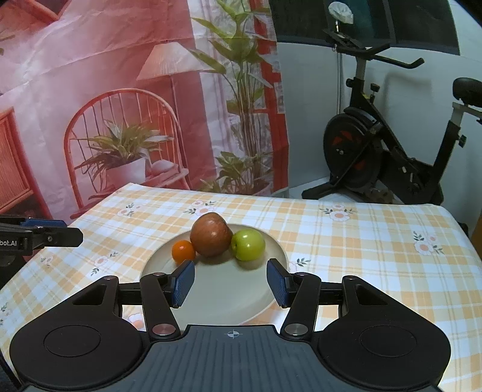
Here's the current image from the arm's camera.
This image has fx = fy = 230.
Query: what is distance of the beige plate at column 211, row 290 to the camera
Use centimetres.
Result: Roughly 27.9 centimetres.
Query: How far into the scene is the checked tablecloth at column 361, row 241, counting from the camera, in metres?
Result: Roughly 0.309 metres.
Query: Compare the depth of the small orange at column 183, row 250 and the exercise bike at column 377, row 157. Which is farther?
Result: The exercise bike.
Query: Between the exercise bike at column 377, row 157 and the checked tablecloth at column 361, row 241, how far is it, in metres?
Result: Roughly 0.925 metres.
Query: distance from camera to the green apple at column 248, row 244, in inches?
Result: Roughly 11.5 inches.
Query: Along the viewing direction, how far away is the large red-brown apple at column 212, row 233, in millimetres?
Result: Roughly 306 millimetres.
